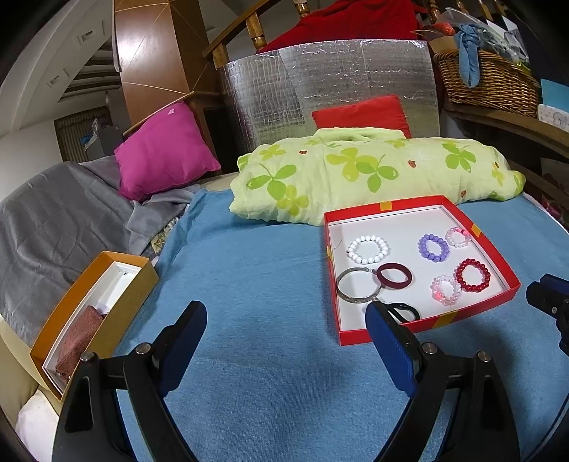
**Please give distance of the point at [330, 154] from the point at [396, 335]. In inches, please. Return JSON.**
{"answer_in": 17.7}

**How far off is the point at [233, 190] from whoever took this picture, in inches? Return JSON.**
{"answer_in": 19.3}

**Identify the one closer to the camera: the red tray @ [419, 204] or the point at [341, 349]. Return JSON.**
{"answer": "point at [341, 349]"}

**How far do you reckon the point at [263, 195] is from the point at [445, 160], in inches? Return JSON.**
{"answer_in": 16.5}

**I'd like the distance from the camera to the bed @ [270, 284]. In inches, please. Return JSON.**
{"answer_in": 13.2}

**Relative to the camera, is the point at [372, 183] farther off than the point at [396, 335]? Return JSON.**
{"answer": true}

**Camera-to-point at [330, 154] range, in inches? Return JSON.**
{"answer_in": 17.8}

